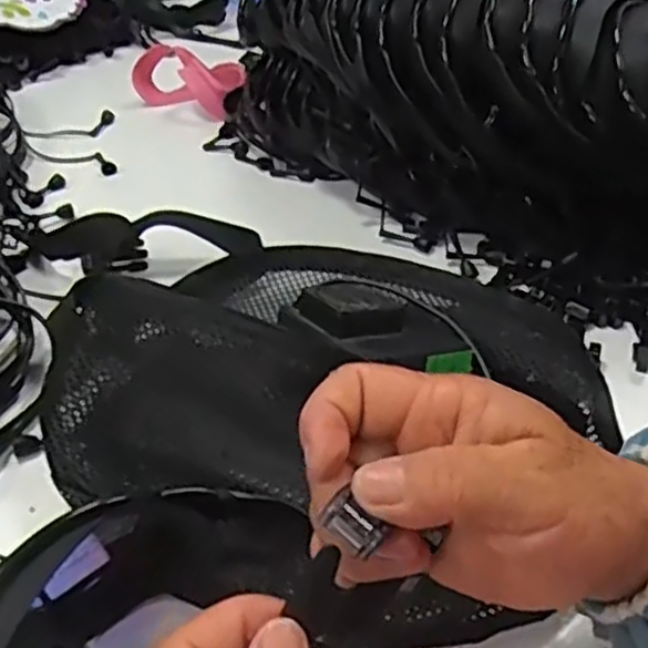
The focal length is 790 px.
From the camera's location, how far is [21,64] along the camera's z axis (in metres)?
0.820

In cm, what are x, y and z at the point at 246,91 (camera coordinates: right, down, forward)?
(-6.6, -19.8, 67.2)

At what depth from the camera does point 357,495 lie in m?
0.226

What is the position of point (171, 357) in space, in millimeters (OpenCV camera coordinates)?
(-70, 15, 374)

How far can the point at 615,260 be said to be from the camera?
468 mm

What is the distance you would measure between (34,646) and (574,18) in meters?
0.437

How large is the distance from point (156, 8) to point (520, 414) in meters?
0.896

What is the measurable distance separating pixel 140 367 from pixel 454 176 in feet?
0.791

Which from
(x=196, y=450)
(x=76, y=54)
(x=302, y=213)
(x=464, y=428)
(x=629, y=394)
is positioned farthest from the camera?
(x=76, y=54)

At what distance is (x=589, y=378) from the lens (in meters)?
0.374

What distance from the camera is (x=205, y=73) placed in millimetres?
713

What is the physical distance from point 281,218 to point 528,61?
0.226 meters

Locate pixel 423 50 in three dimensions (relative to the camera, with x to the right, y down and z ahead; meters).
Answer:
(0.063, -0.174, 0.495)

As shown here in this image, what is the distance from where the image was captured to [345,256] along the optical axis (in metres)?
0.489

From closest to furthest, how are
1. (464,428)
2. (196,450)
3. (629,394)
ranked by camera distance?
(464,428) < (196,450) < (629,394)

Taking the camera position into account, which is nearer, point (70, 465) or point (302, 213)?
point (70, 465)

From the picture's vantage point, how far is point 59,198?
614 mm

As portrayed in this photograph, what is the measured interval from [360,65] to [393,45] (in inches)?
1.03

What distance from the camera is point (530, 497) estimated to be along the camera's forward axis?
218mm

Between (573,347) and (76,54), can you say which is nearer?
(573,347)

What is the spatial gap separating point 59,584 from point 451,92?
34.2 cm

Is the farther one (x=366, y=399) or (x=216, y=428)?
(x=216, y=428)

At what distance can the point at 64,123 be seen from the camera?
72.4 centimetres
